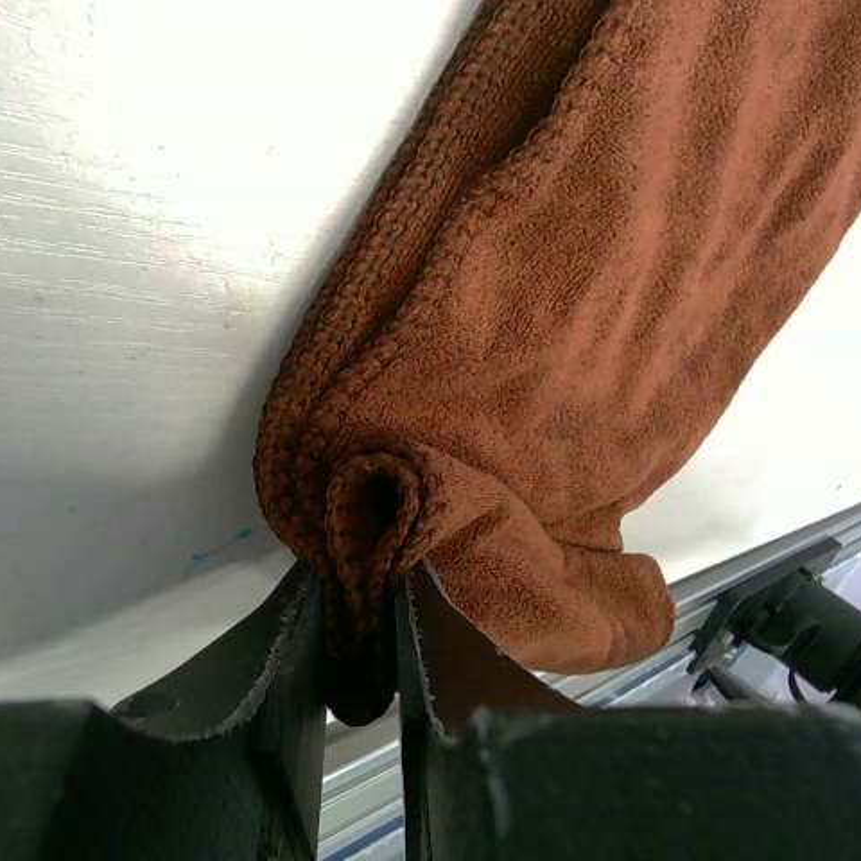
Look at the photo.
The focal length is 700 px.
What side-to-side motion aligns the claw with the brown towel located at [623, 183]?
5.0 cm to the right.
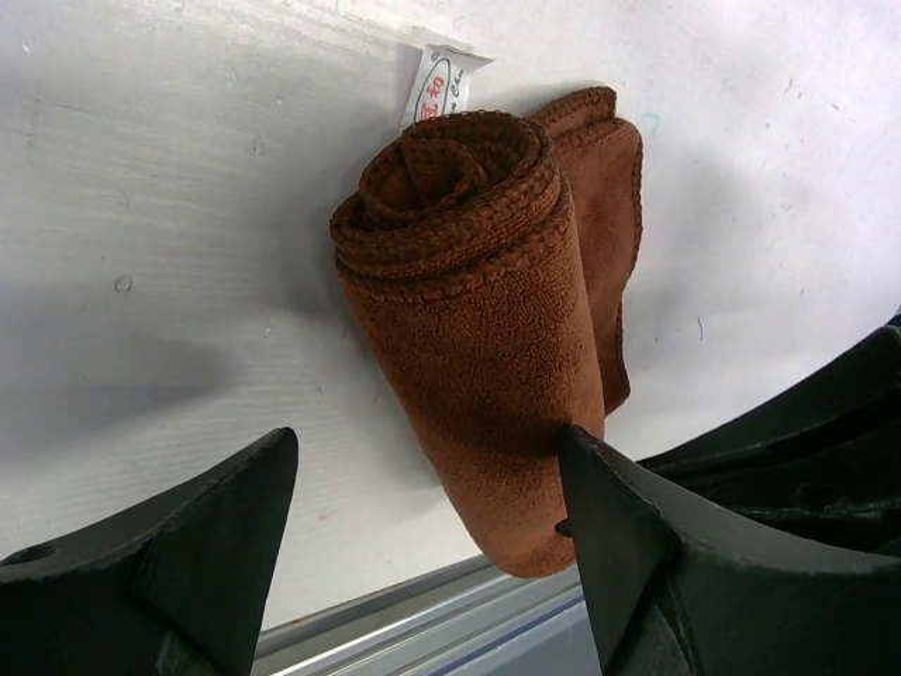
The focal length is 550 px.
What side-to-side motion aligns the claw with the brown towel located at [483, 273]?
1.3 cm to the right.
